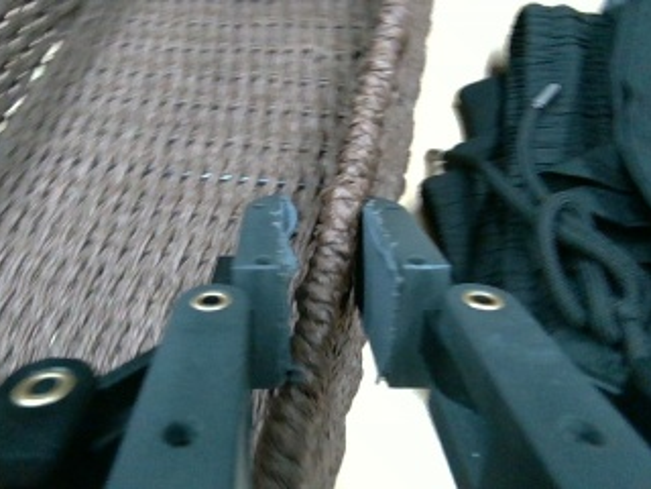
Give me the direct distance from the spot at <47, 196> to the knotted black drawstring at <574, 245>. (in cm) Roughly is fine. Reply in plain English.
The Euclidean distance from the spot at <47, 196> to the knotted black drawstring at <574, 245> measures 26 centimetres.
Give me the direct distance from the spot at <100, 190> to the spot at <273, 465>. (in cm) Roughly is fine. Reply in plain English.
The Euclidean distance from the spot at <100, 190> to the spot at <273, 465> measures 19 centimetres.
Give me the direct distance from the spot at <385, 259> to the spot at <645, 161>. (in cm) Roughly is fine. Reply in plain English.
The Euclidean distance from the spot at <385, 259> to the spot at <645, 161> measures 16 centimetres.
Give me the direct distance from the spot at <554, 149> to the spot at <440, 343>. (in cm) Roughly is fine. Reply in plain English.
The Euclidean distance from the spot at <554, 149> to the spot at <440, 343> measures 17 centimetres.
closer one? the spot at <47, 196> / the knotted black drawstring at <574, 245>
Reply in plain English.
The nearer to the camera, of the spot at <47, 196> and the knotted black drawstring at <574, 245>, is the knotted black drawstring at <574, 245>.
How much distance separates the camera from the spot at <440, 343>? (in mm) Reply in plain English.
The z-distance from the camera to the spot at <440, 343> is 77 millimetres.
